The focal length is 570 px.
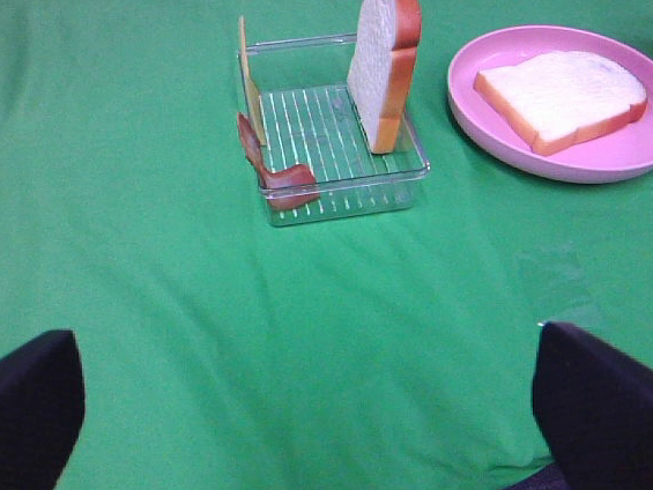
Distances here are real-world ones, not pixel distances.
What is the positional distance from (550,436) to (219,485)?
273mm

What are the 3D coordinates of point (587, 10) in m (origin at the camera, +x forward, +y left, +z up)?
(0.664, -0.303, 0.272)

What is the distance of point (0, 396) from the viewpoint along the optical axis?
9.0 centimetres

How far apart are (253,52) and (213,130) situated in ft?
0.279

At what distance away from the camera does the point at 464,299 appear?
42.7 centimetres

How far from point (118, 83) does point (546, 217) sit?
429 millimetres

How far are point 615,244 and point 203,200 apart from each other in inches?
13.14

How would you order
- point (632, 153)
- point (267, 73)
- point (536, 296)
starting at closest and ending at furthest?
point (536, 296)
point (632, 153)
point (267, 73)

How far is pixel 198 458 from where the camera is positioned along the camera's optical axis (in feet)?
1.166

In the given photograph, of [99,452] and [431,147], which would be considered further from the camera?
[431,147]

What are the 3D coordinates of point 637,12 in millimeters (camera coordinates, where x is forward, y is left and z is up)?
(665, -360, 270)

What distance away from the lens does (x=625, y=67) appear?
0.560m

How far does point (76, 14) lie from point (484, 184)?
1.650 ft

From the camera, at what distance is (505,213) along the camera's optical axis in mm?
478

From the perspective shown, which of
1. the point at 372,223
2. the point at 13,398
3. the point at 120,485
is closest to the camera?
the point at 13,398

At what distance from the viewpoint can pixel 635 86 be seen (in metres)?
0.532

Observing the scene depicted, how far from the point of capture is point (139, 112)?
1.793 ft

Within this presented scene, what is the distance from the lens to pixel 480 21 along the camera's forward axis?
2.134ft

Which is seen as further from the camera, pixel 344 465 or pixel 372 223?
pixel 372 223

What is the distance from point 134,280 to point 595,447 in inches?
14.95

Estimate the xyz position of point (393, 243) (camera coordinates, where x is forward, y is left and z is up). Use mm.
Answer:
(457, -53, 2)

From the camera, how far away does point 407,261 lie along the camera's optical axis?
0.446 meters

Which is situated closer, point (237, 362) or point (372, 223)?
point (237, 362)
